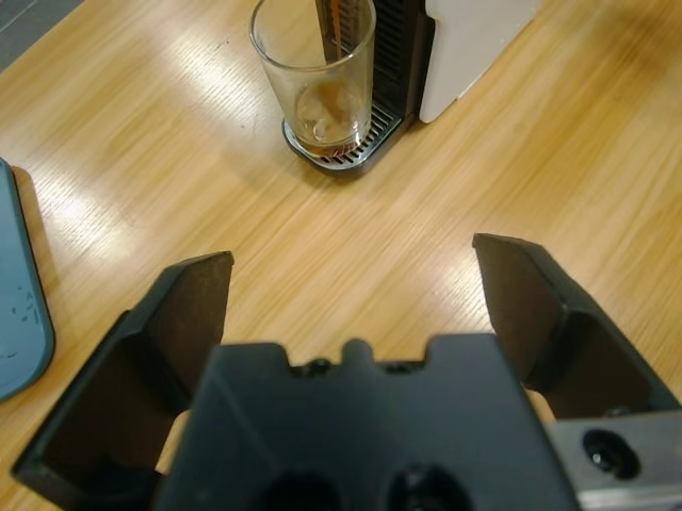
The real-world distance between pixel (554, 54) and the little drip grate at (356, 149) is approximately 0.213 m.
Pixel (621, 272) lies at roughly 0.236 m from the camera.
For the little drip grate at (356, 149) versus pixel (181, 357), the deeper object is the little drip grate at (356, 149).
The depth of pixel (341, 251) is 0.255 m.
